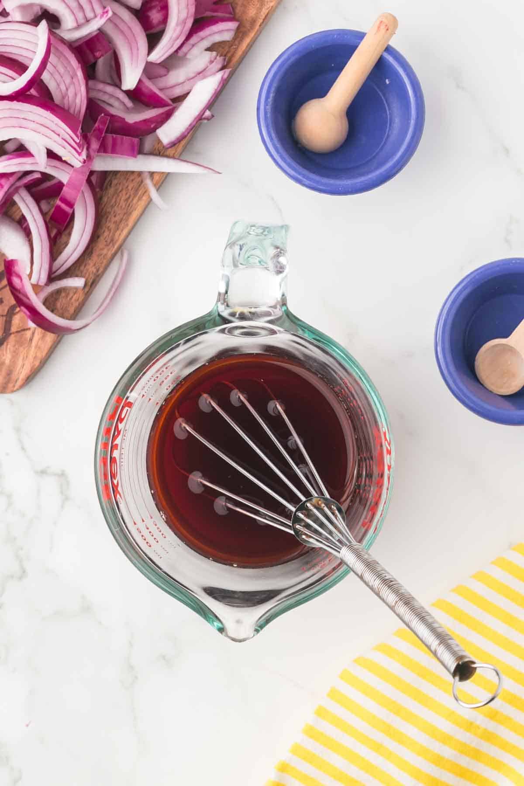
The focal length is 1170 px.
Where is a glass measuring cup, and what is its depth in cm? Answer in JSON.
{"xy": [177, 360], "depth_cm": 49.3}
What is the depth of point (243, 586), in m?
0.48
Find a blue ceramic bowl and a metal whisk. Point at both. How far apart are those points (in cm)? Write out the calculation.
Blue ceramic bowl: at (367, 115), depth ≈ 52.9 cm
Metal whisk: at (327, 532), depth ≈ 44.8 cm
Difference across the image ≈ 18.0 cm
Depth difference = 52.9 - 44.8 = 8.1 cm
Distance = √(difference across the image² + depth difference²) = √(18.0² + 8.1²) = 19.7 cm
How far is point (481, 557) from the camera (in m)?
0.54
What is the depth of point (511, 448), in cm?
53.3
